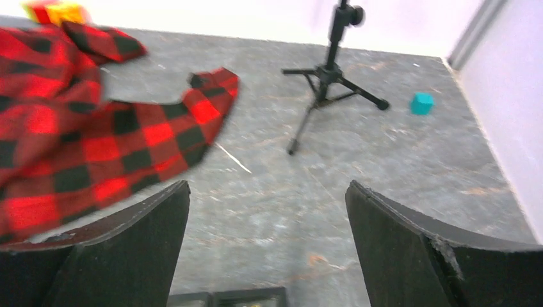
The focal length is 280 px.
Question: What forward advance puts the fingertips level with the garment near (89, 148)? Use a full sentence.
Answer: The remaining forward travel before the fingers are even with the garment is 155 mm.

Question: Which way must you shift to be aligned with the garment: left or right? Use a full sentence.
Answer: Aligning the TCP with the garment requires a shift to the left.

